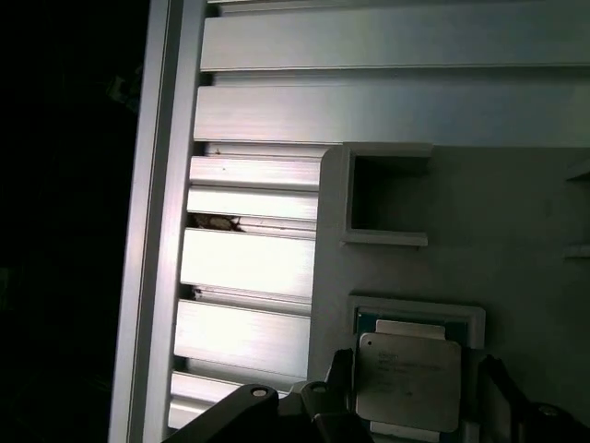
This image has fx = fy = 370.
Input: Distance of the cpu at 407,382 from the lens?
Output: around 14.8cm
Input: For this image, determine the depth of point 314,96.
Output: around 18.1cm
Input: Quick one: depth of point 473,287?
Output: around 14.5cm
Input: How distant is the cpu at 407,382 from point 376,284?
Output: around 4.2cm
